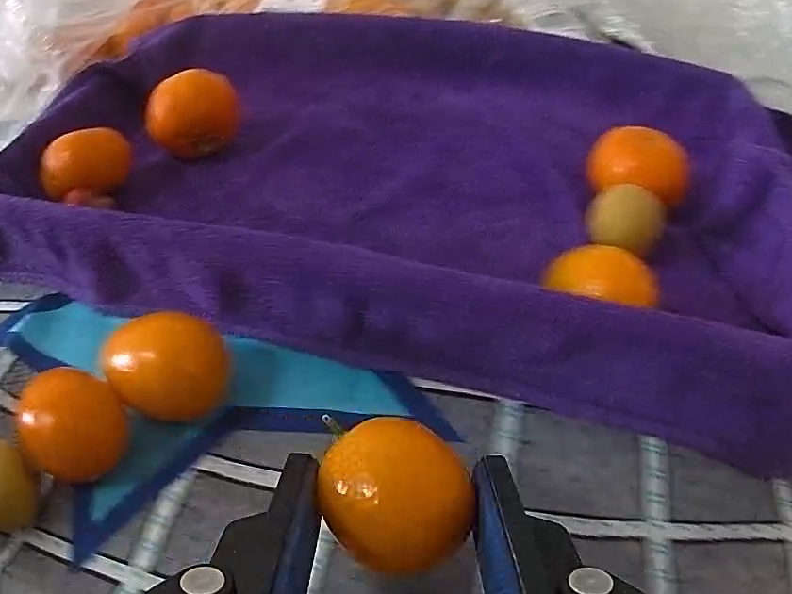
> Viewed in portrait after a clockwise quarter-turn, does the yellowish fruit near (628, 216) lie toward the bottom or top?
Bottom.
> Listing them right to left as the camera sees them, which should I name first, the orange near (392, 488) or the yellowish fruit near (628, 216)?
The yellowish fruit.
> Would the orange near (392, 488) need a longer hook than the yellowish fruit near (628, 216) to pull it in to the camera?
No.
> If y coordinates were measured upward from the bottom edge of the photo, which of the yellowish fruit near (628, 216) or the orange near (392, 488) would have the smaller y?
The orange.
